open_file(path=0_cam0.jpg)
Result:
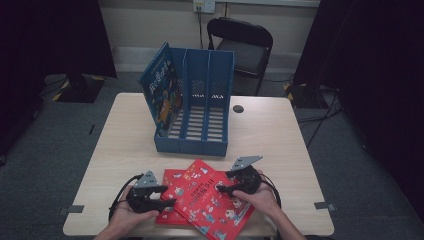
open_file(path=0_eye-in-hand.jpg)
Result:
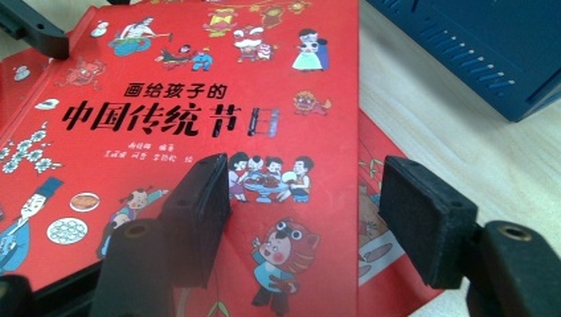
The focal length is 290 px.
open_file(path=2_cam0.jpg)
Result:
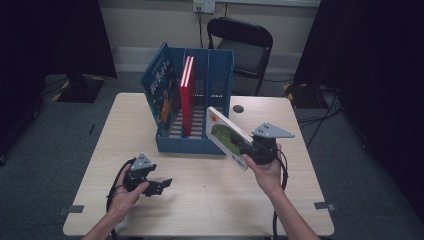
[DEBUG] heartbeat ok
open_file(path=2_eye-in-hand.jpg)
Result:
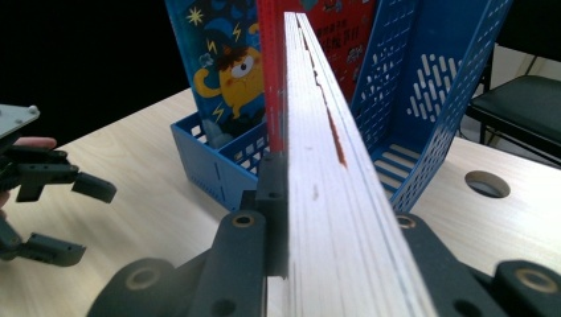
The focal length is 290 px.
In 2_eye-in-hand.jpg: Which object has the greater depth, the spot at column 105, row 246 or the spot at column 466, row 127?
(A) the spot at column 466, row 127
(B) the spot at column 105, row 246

(A) the spot at column 466, row 127

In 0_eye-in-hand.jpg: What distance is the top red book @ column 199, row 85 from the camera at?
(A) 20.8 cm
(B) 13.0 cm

(B) 13.0 cm

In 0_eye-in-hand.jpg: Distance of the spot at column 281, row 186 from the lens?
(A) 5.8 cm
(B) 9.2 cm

(B) 9.2 cm

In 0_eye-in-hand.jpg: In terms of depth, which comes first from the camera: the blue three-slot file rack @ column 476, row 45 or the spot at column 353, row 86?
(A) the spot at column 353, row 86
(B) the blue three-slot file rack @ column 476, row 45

(A) the spot at column 353, row 86

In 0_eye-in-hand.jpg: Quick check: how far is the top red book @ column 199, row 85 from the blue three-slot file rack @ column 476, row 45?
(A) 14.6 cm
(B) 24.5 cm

(A) 14.6 cm

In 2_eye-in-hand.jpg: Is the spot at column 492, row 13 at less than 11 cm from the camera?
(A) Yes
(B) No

(B) No

